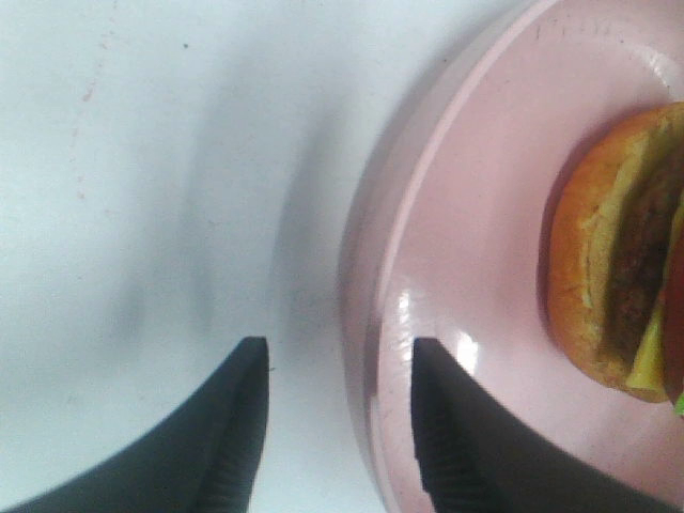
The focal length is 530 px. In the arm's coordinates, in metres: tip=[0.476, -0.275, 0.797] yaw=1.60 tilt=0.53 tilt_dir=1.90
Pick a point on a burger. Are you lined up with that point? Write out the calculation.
Burger: at (615, 258)
Spot straight below the gripper: (279, 323)
Error right in the picture ≈ 0.096 m
Error up in the picture ≈ 0.015 m
Picture right, in the arm's axes = (cos(yaw), sin(yaw)) = (cos(1.60), sin(1.60)) = (-0.029, 1.000)
Picture up, in the arm's axes = (-sin(yaw), cos(yaw)) = (-1.000, -0.029)
Move = error right * picture right + error up * picture up = 0.096 * (-0.029, 1.000) + 0.015 * (-1.000, -0.029) = (-0.018, 0.096) m
Target = tip + move = (0.476, -0.275) + (-0.018, 0.096) = (0.458, -0.179) m
Length of the move = sqrt((-0.018)^2 + 0.096^2) = 0.098 m
Lined up (within 0.02 m)? 0.098 >= 0.02, so no
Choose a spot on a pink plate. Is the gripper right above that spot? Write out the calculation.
Pink plate: at (481, 214)
Spot straight below the gripper: (279, 323)
Error right in the picture ≈ 0.070 m
Error up in the picture ≈ 0.026 m
Picture right, in the arm's axes = (cos(yaw), sin(yaw)) = (cos(1.60), sin(1.60)) = (-0.029, 1.000)
Picture up, in the arm's axes = (-sin(yaw), cos(yaw)) = (-1.000, -0.029)
Move = error right * picture right + error up * picture up = 0.070 * (-0.029, 1.000) + 0.026 * (-1.000, -0.029) = (-0.028, 0.069) m
Target = tip + move = (0.476, -0.275) + (-0.028, 0.069) = (0.448, -0.206) m
Length of the move = sqrt((-0.028)^2 + 0.069^2) = 0.074 m
Lined up (within 0.02 m)? 0.074 >= 0.02, so no
